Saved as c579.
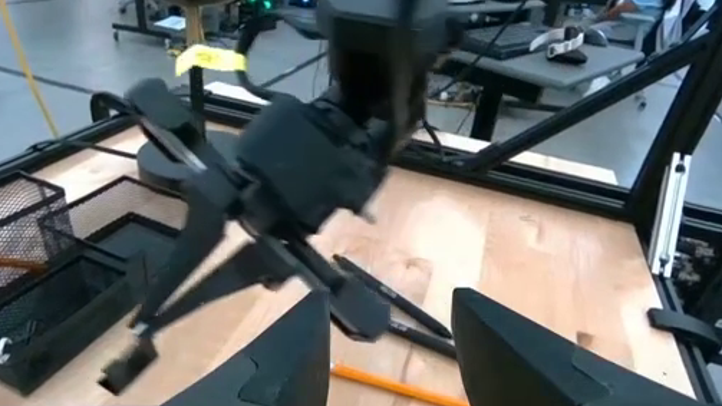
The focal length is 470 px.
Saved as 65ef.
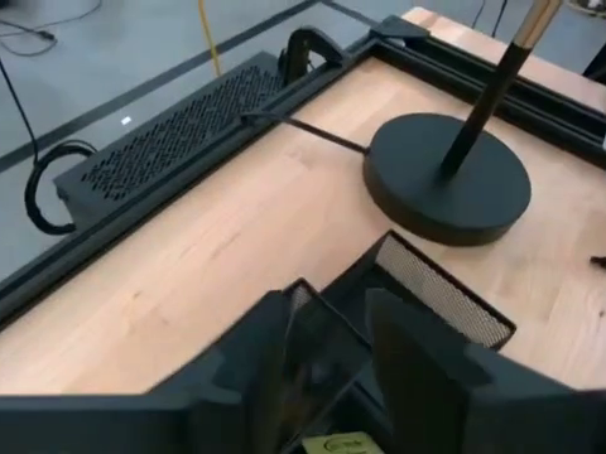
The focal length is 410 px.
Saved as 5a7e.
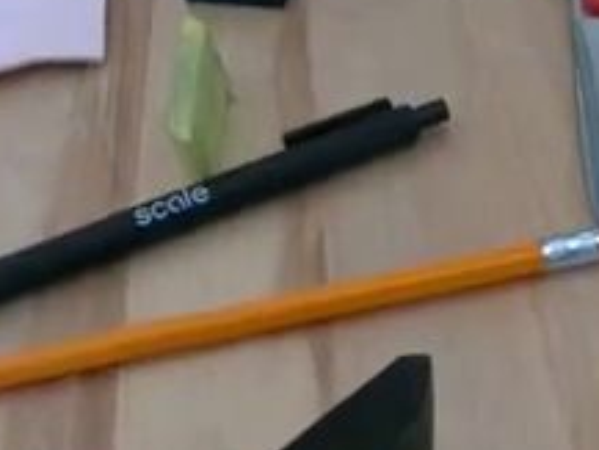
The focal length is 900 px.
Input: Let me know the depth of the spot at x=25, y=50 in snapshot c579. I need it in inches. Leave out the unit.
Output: 146.3
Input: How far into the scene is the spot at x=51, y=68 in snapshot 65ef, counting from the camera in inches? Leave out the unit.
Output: 72.1
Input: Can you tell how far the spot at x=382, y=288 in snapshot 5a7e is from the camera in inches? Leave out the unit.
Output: 7.8
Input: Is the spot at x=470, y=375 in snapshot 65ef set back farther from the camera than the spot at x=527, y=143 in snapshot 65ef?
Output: nope
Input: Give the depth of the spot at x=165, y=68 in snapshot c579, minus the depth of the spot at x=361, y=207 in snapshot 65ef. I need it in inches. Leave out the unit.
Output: 131.9
